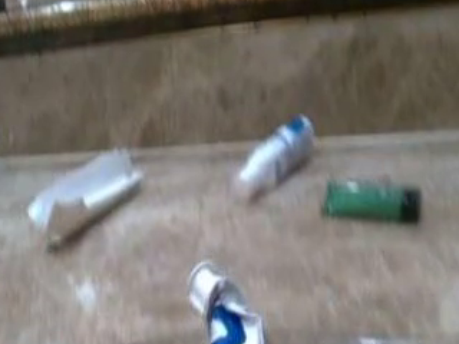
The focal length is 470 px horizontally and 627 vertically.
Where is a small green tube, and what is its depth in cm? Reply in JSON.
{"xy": [347, 199], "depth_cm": 48.8}
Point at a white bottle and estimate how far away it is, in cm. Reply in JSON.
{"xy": [284, 149], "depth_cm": 57.6}
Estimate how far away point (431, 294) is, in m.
0.374
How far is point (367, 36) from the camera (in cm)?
62.2
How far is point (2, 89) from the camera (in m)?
0.765
